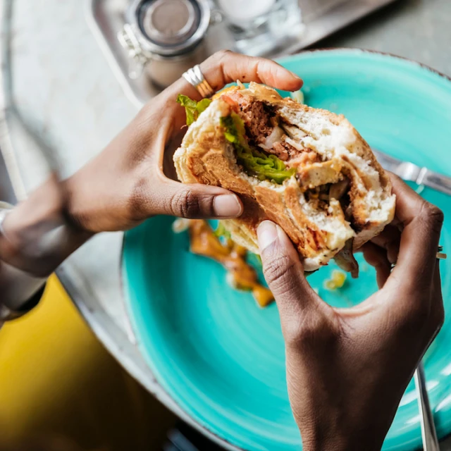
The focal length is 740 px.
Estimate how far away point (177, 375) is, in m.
0.464
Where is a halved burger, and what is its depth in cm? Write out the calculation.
Location: (288, 171)
Endpoints: (180, 101), (381, 228)
Span in pixels = √((381 - 180)² + (228 - 101)²) = 238 px
Real span ≈ 11.5 cm
Depth = focal length · real span / span in pixels = 740 · 11.5 / 238 = 35.8 cm
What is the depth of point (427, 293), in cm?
36.3
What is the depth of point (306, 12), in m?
0.520
